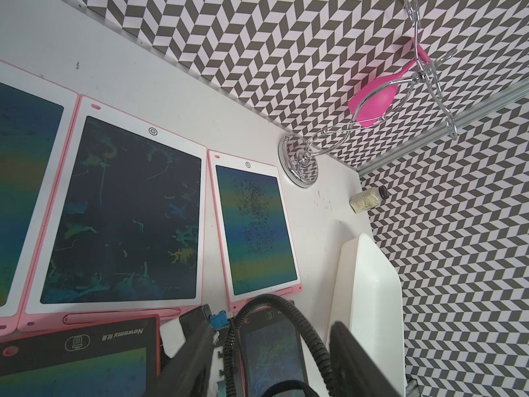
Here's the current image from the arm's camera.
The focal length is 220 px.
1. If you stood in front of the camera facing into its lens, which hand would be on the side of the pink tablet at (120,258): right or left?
Right
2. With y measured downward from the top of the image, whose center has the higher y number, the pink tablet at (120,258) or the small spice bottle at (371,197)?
The pink tablet
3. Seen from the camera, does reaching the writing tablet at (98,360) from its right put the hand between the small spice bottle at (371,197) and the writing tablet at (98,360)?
Yes
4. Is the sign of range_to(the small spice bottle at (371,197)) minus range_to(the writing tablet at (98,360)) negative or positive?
Positive
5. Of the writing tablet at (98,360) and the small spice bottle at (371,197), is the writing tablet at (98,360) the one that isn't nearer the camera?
No
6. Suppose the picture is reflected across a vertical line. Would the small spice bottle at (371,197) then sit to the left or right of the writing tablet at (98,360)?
Left
